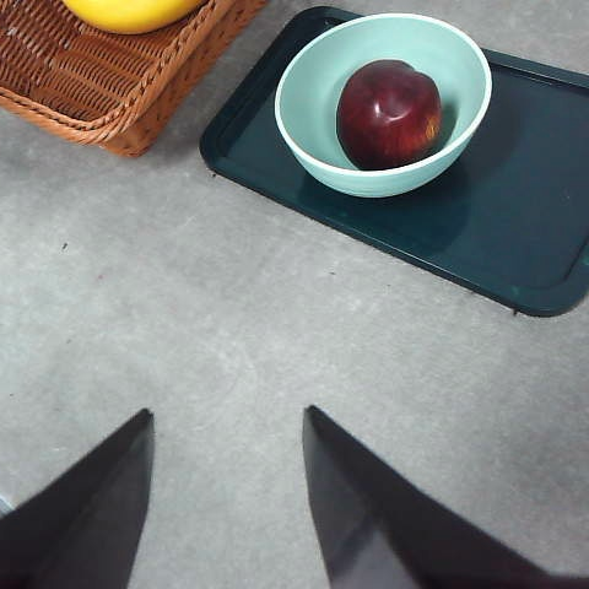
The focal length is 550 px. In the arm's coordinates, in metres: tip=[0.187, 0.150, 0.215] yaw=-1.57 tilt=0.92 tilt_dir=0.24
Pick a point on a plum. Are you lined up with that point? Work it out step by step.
Plum: pixel (389, 112)
Where the gripper would land, going straight down: (337, 526)
Offset right in the picture ≈ 0.057 m
Offset up in the picture ≈ 0.208 m
Picture right, in the arm's axes = (cos(yaw), sin(yaw)) = (cos(-1.57), sin(-1.57)) = (0.001, -1.000)
Picture up, in the arm's axes = (-sin(yaw), cos(yaw)) = (1.000, 0.001)
Move = offset right · picture right + offset up · picture up = 0.057 · (0.001, -1.000) + 0.208 · (1.000, 0.001) = (0.208, -0.057) m
Target = tip + move = (0.187, 0.150) + (0.208, -0.057) = (0.395, 0.093) m
Length of the move = √(0.208² + (-0.057)²) = 0.216 m
Lined up (within 0.02 m)? 0.216 ≥ 0.02, so no
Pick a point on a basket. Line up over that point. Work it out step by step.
Basket: pixel (69, 73)
Where the gripper would land, going straight down: (337, 526)
Offset right in the picture ≈ -0.188 m
Offset up in the picture ≈ 0.359 m
Picture right, in the arm's axes = (cos(yaw), sin(yaw)) = (cos(-1.57), sin(-1.57)) = (0.001, -1.000)
Picture up, in the arm's axes = (-sin(yaw), cos(yaw)) = (1.000, 0.001)
Move = offset right · picture right + offset up · picture up = -0.188 · (0.001, -1.000) + 0.359 · (1.000, 0.001) = (0.359, 0.188) m
Target = tip + move = (0.187, 0.150) + (0.359, 0.188) = (0.546, 0.338) m
Length of the move = √(0.359² + 0.188²) = 0.405 m
Already lined up (within 0.02 m)? 0.405 ≥ 0.02, so no
